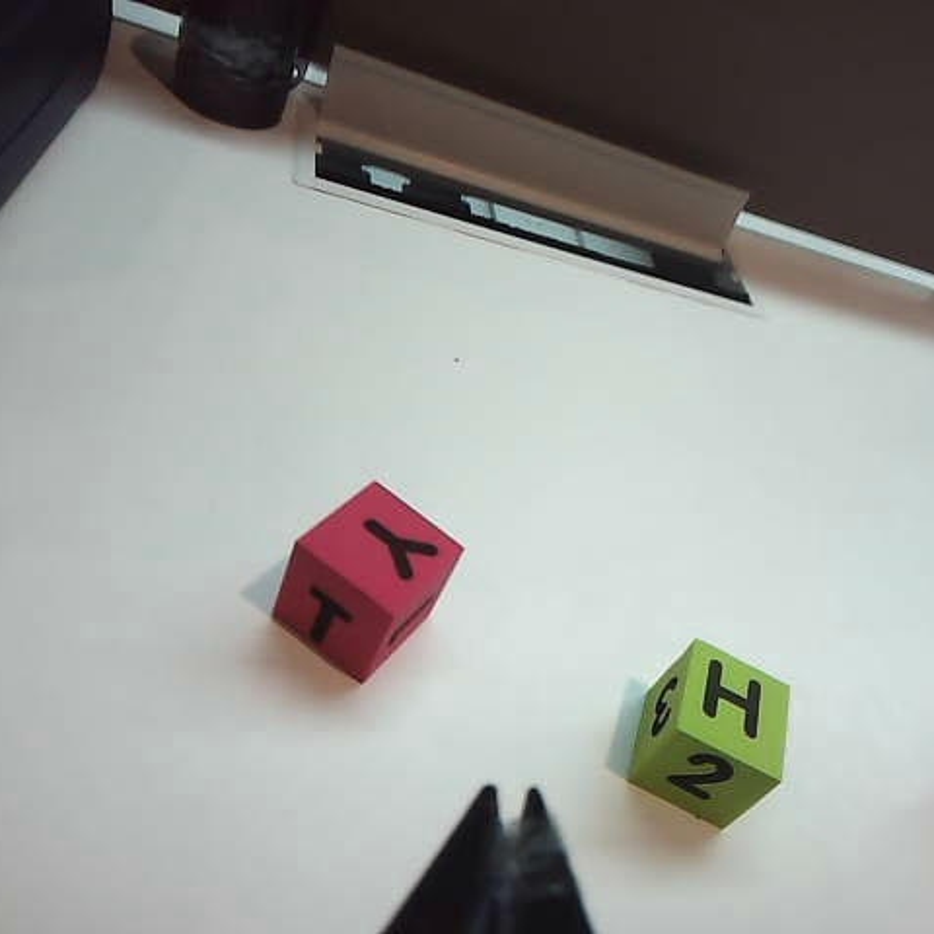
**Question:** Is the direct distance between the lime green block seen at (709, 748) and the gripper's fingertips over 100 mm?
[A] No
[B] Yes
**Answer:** [B]

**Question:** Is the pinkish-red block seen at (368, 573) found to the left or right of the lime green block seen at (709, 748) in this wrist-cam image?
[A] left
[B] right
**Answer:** [A]

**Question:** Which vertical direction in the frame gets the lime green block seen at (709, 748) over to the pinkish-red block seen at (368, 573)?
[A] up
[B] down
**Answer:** [A]

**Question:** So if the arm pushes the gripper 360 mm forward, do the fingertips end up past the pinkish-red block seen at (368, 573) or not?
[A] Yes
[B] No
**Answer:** [A]

